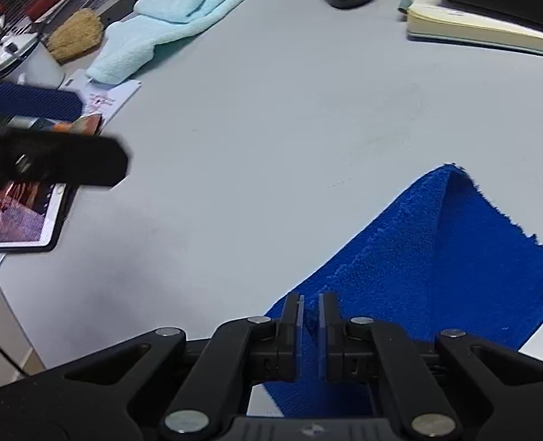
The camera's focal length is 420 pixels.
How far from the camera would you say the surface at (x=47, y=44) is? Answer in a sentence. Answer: The surface at (x=47, y=44) has a depth from the camera of 25.5 in.
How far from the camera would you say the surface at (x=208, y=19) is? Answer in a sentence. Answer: The surface at (x=208, y=19) has a depth from the camera of 20.0 in.
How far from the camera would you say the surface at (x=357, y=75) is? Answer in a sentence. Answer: The surface at (x=357, y=75) has a depth from the camera of 14.2 in.
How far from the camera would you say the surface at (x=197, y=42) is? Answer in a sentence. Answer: The surface at (x=197, y=42) has a depth from the camera of 19.7 in.
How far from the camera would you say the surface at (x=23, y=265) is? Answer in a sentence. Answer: The surface at (x=23, y=265) has a depth from the camera of 15.9 in.
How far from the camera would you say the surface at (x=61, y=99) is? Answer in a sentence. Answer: The surface at (x=61, y=99) has a depth from the camera of 8.1 in.
